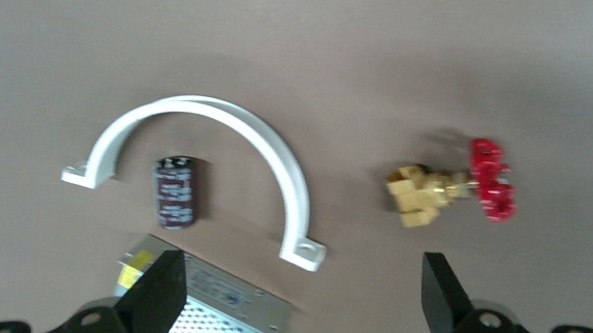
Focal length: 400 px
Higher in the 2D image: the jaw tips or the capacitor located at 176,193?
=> In the 2D image, the capacitor located at 176,193 appears higher than the jaw tips.
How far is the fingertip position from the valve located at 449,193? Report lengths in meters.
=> 0.124 m in a straight line.
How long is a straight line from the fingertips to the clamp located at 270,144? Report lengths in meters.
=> 0.115 m away.
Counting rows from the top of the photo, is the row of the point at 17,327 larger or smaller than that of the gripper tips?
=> The row number is larger for the point at 17,327.
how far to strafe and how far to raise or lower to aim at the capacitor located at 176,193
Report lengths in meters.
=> 0.097 m to the left and 0.002 m up, roughly.
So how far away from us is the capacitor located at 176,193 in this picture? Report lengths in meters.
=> I'd say 0.280 m.
